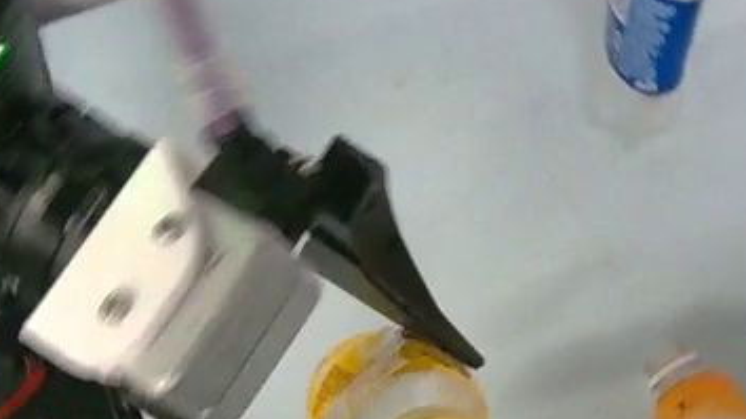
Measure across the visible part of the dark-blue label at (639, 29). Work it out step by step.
True span: about 5.2 cm
Edge pixels: (608, 23), (693, 40)
Span in pixels = sqrt((693 - 608)^2 + (40 - 23)^2) = 87 px
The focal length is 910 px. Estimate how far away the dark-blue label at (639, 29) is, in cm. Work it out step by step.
Depth = focal length * true span / span in pixels = 910 * 5.2 / 87 = 54.4 cm
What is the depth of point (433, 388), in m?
0.286
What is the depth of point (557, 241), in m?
0.591
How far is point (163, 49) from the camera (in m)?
0.682
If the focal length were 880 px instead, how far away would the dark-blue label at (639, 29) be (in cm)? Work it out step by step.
Depth = focal length * true span / span in pixels = 880 * 5.2 / 87 = 52.6 cm
